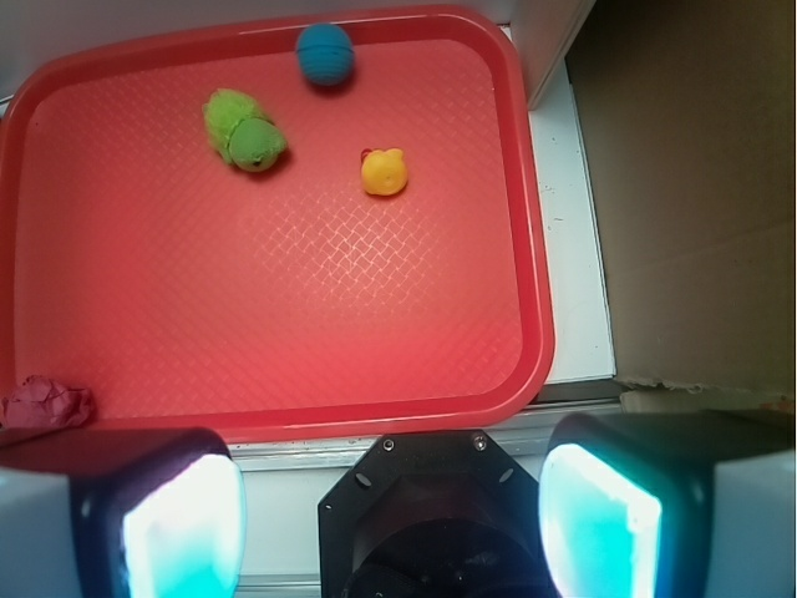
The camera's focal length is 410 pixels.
1. Tell me the distance from the viewpoint to the yellow duck. Measure in inches.
10.7 in.
2. The yellow duck width? Measure in inches.
1.2 in.
